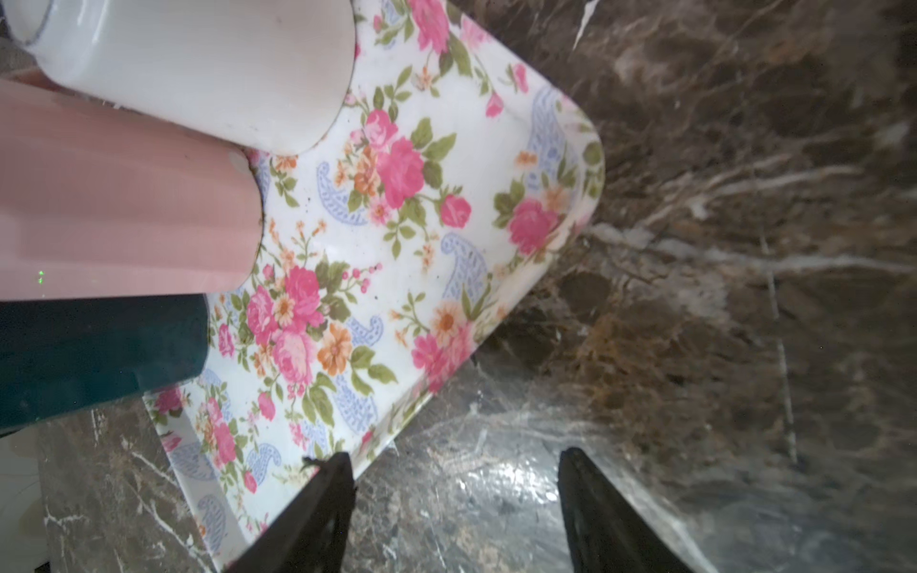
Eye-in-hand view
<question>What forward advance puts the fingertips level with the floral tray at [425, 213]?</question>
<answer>About 6.7cm.</answer>
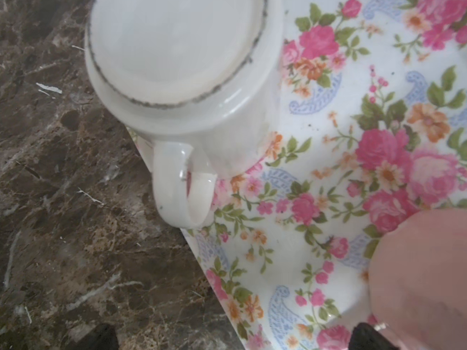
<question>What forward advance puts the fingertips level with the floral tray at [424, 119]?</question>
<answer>About 9.1cm.</answer>
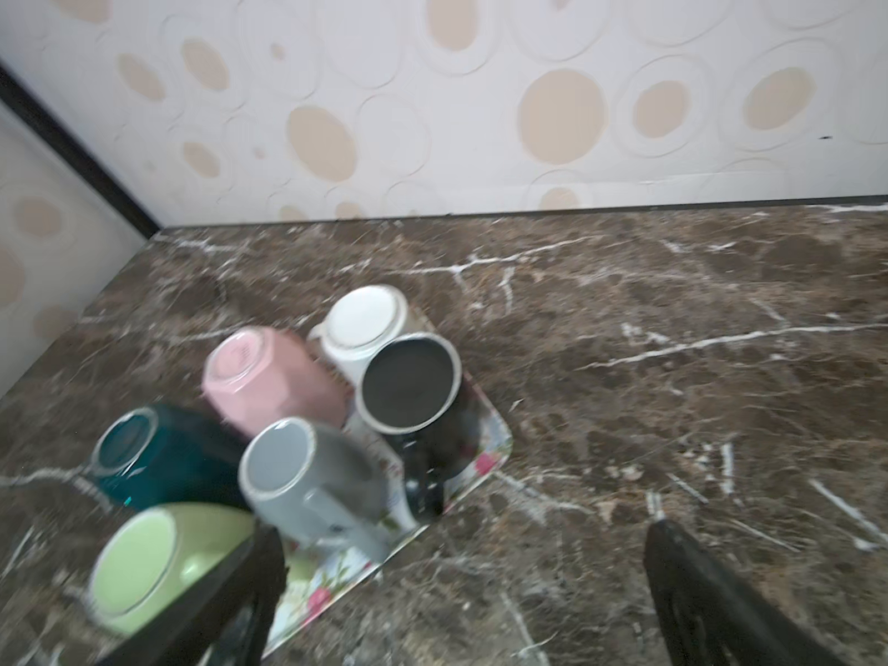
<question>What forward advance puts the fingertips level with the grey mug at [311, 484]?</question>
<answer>About 11.4cm.</answer>
